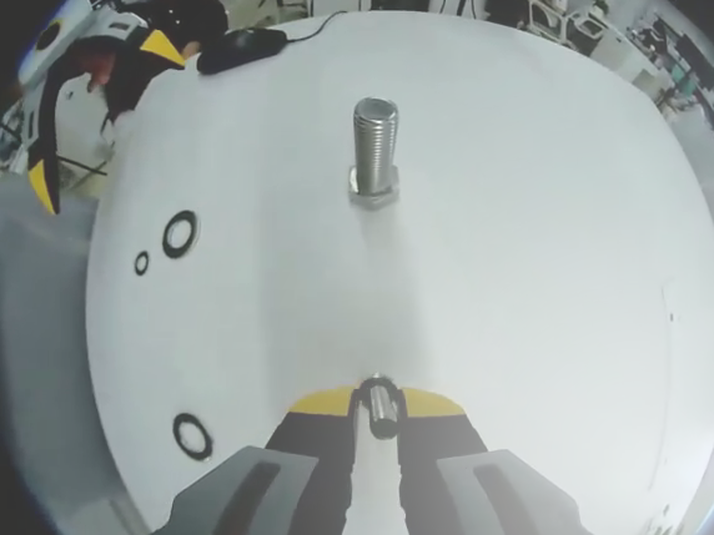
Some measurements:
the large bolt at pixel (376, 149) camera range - 11cm
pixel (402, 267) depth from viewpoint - 15cm
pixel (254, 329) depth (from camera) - 14cm
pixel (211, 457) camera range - 12cm
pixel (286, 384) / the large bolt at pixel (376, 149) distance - 13cm
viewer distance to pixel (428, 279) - 14cm
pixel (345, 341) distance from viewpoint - 14cm
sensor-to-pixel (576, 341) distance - 13cm
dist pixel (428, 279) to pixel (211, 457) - 18cm
